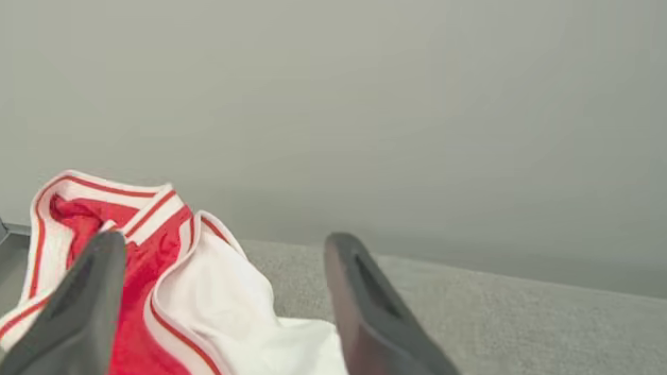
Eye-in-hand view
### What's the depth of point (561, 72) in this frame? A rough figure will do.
Approx. 47 cm

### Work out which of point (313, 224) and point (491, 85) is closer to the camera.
Point (491, 85)

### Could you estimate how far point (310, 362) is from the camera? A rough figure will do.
Approx. 23 cm

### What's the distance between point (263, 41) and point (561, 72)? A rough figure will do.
Approx. 26 cm

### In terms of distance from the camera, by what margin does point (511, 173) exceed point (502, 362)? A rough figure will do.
Approx. 28 cm

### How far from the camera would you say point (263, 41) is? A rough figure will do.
Approx. 49 cm

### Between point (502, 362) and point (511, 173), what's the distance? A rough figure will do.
Approx. 31 cm

